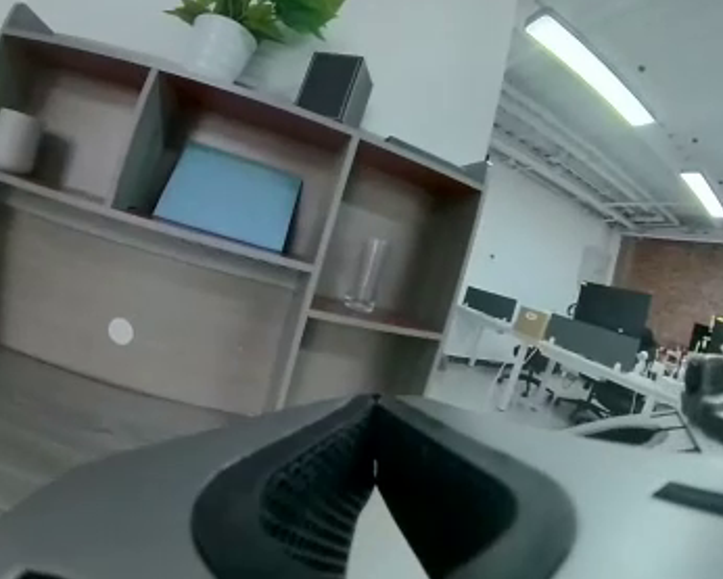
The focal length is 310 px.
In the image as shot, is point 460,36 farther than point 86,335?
Yes

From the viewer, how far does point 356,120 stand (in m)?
0.47

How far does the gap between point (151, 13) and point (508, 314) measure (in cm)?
331.9

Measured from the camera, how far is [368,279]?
0.56m

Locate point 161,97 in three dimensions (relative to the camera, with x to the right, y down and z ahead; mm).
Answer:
(-307, -280, 377)

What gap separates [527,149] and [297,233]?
3.92m

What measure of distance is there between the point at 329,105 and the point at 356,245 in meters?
0.27

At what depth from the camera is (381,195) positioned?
1.970 feet

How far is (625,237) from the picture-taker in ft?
14.56

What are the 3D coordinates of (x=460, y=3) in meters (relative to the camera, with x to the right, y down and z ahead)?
(0.236, -0.678, 0.547)

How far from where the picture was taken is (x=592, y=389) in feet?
8.57

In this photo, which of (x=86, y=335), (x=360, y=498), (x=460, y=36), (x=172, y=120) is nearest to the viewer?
(x=360, y=498)

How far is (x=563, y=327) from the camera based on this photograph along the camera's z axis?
93.57 inches

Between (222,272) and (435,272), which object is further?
(435,272)

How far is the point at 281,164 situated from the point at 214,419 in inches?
19.40

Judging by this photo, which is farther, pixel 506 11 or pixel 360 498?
pixel 506 11

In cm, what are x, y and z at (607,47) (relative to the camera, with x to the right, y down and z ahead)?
(171.9, -163.0, 143.6)

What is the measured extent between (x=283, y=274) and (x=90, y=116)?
18.24 inches

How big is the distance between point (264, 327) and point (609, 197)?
5.16m

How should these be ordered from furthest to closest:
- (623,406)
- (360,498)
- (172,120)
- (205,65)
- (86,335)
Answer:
(623,406) → (86,335) → (172,120) → (205,65) → (360,498)

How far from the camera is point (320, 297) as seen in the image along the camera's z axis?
23.16 inches

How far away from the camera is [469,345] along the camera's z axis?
3913 mm

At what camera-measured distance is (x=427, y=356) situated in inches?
22.92
